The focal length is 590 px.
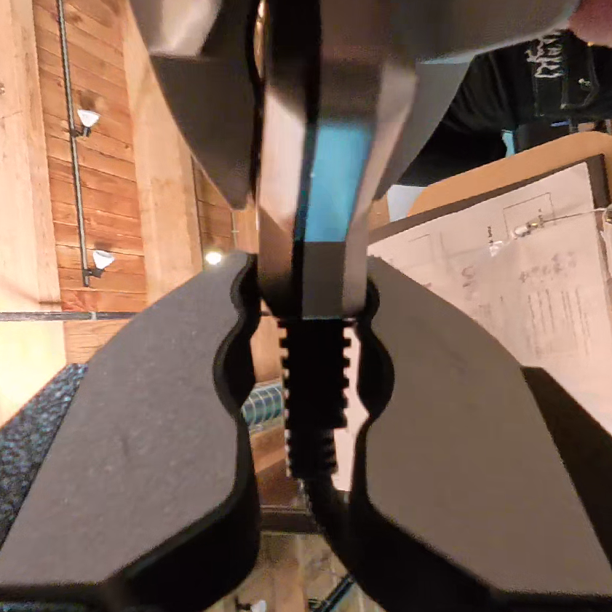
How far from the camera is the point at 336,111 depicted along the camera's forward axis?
0.08 meters

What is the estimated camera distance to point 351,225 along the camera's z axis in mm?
96

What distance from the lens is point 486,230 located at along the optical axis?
1.757 feet

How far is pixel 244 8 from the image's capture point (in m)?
0.10

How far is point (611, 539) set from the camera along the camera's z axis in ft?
0.22

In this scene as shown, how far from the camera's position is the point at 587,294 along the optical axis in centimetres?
45.7

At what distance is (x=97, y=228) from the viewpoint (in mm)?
3641

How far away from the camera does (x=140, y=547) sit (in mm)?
66

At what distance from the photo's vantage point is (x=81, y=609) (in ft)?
0.20
